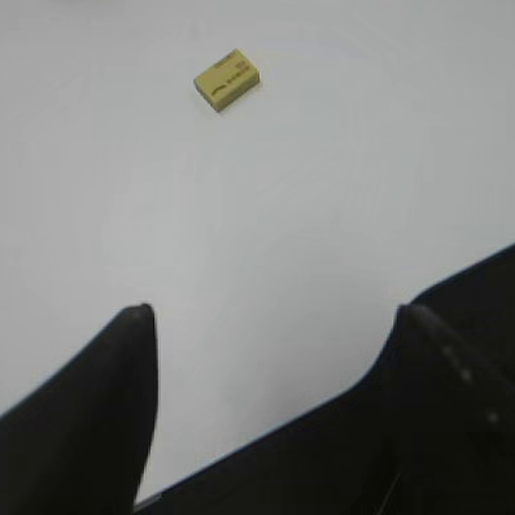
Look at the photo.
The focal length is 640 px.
> Estimate the gripper-frame move that brings the fingertips to the yellow eraser at pixel [235, 74]. Report lengths in centimetres.
left by 1.7 cm, up by 0.3 cm and forward by 25.6 cm
